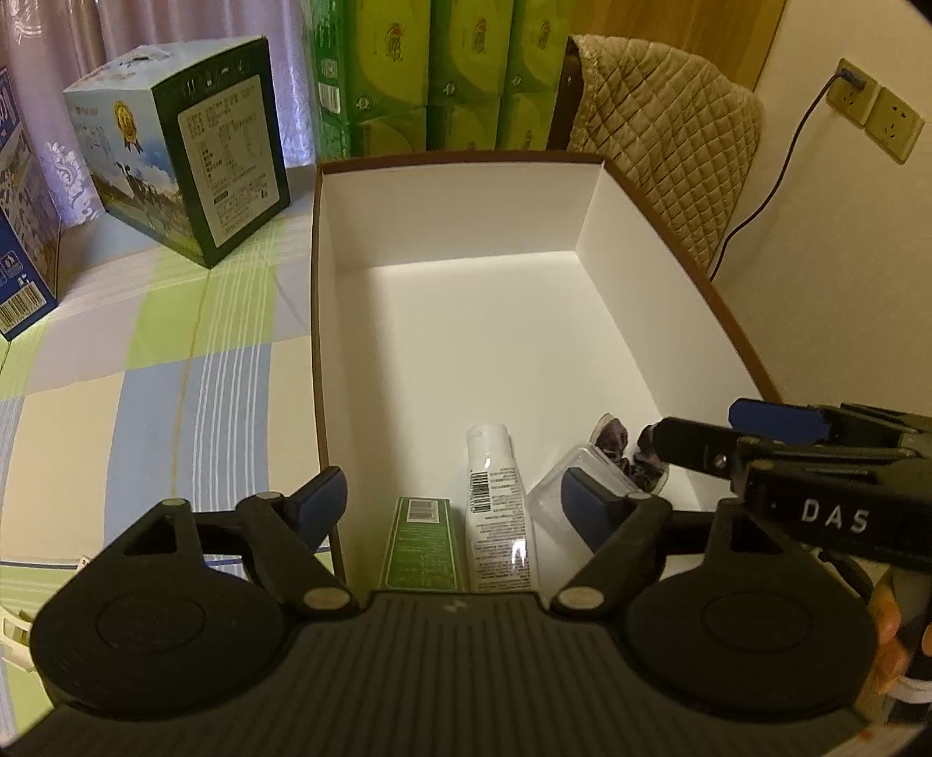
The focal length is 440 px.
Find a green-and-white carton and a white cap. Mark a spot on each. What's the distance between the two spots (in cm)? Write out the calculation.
Green-and-white carton: pixel (192, 174), depth ≈ 29.9 cm
White cap: pixel (489, 439), depth ≈ 27.9 cm
Difference in the image plane ≈ 33.0 cm
Depth difference = 29.9 − 27.9 = 2.0 cm
Total distance = √(difference in the image plane² + depth difference²) = √(33.0² + 2.0²) = 33.1 cm
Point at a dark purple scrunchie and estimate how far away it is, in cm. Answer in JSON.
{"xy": [617, 445], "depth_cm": 27.3}
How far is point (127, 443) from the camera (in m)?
0.272
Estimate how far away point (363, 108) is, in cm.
30.0
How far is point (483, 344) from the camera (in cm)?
35.3
